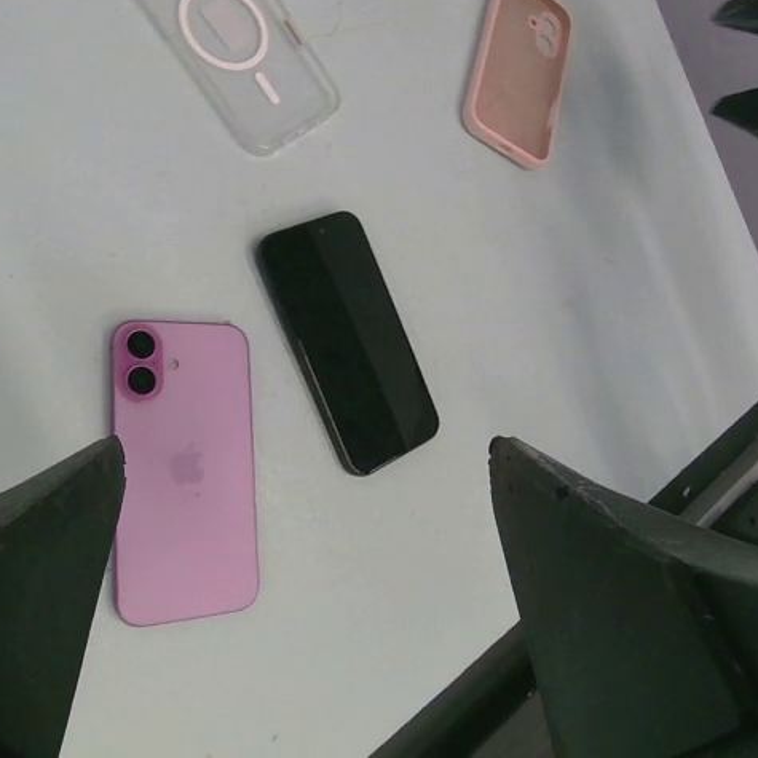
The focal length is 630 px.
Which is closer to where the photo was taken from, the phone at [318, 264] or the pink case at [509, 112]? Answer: The phone is nearer the lens.
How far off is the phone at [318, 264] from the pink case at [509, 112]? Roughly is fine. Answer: Just about 21 cm.
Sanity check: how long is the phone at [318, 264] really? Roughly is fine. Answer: I make the phone at [318, 264] about 15 cm.
